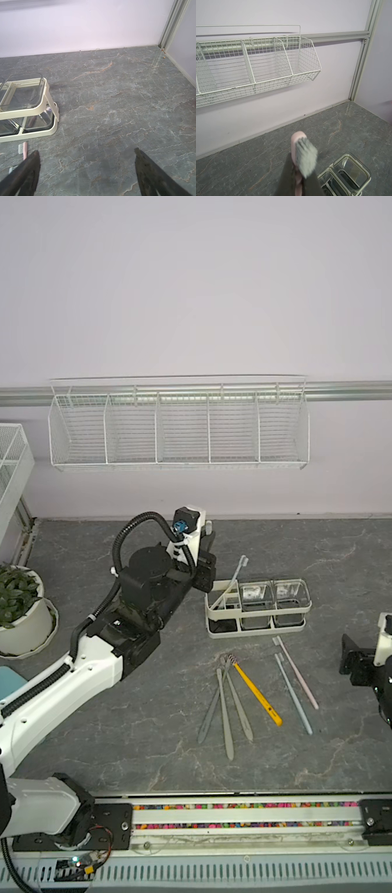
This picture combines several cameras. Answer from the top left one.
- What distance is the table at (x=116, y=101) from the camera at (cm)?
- About 32.0cm from the camera.
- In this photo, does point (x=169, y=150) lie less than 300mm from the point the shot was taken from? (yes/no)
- Yes
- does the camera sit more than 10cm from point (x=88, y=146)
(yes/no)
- Yes
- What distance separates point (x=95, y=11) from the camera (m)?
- Estimated at 0.420m.
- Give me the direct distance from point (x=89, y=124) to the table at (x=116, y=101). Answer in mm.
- About 99mm.
